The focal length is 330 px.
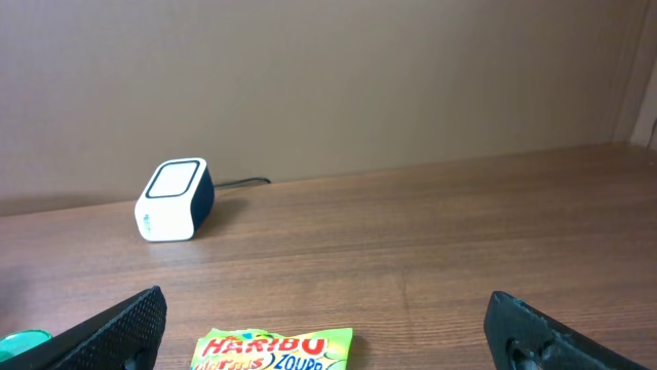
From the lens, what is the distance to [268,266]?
0.41 metres

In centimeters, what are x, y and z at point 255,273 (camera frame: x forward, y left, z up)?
(40.3, 8.5, -10.9)

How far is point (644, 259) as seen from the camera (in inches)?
13.52

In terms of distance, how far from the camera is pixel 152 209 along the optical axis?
1.573ft

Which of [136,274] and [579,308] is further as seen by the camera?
[136,274]

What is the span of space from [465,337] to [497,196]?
10.63 inches

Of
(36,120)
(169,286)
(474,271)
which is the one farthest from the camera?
(36,120)

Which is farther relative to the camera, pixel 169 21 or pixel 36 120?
pixel 36 120

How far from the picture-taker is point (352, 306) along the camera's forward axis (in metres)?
0.34

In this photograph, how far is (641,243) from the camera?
1.200ft

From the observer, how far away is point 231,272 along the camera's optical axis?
0.41 m

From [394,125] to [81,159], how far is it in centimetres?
59.6

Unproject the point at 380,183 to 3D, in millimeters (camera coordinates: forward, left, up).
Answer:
(585, -96, 0)

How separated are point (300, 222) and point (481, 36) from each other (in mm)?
415

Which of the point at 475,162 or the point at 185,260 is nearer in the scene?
the point at 185,260

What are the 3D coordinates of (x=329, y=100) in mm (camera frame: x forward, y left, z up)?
(581, -6, 145)

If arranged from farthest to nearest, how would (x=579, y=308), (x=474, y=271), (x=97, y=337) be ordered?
(x=474, y=271)
(x=579, y=308)
(x=97, y=337)

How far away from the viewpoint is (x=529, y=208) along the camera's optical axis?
455 mm

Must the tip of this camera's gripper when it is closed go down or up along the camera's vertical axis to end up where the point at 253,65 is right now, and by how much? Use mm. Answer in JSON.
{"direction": "up", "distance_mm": 233}

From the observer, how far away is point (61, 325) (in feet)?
1.20

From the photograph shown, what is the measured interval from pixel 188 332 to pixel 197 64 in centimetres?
42.2

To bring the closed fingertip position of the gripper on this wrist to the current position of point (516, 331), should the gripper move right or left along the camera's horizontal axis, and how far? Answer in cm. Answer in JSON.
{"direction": "right", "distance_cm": 4.6}

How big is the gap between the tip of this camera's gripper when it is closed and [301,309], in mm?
265

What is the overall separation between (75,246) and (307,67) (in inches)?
18.54

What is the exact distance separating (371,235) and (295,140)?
254mm

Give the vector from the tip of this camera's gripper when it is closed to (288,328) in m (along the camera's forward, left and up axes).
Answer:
(0.226, 0.035, -0.105)

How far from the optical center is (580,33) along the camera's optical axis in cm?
53.0
